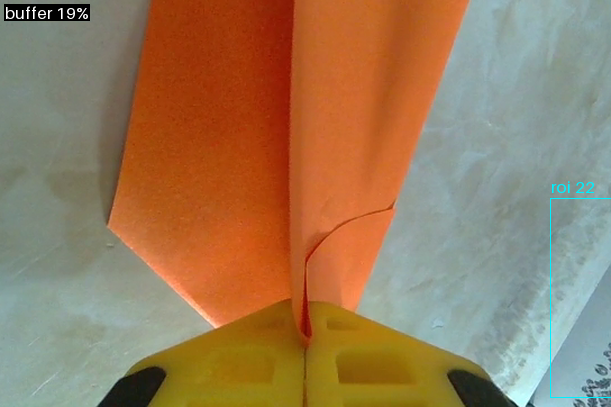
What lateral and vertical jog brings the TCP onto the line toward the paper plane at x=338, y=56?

0.008m to the right and 0.048m up in the gripper frame.

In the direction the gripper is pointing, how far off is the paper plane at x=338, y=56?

0.038m from the fingertips.

